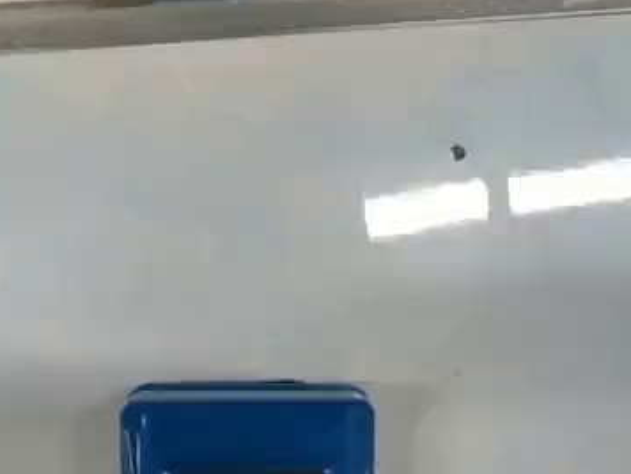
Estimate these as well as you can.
What's the depth of the surface at (238, 391) in this frame?
A: 277 millimeters
B: 133 millimeters
B

how far away is the surface at (366, 32) from the camera in this shot
A: 174 millimeters
B: 375 millimeters
C: 805 millimeters
A

Say how far the surface at (589, 171) is from the surface at (399, 2).
A: 378 millimeters
B: 63 millimeters
C: 114 millimeters
D: 208 millimeters
B

At what distance from the camera does the surface at (94, 158) appear?
A: 106 millimeters
B: 67 millimeters
C: 166 millimeters
D: 261 millimeters
C

Work out whether the surface at (589, 171) or the surface at (334, 435) is the more distant one.
A: the surface at (334, 435)
B: the surface at (589, 171)
B

